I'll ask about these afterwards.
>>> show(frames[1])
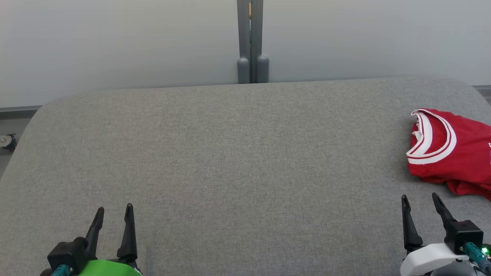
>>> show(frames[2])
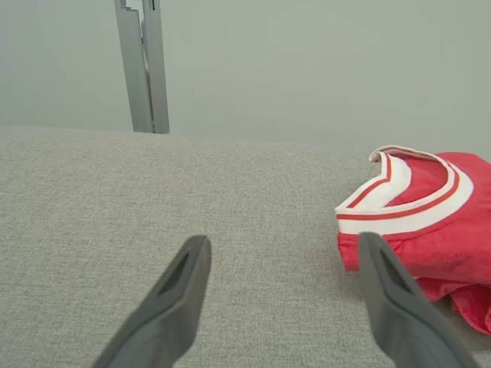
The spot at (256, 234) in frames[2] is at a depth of 0.284 m.
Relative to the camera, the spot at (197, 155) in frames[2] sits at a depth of 0.412 m.
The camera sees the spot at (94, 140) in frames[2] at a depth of 0.445 m.
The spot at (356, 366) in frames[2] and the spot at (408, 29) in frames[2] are 0.652 m apart.
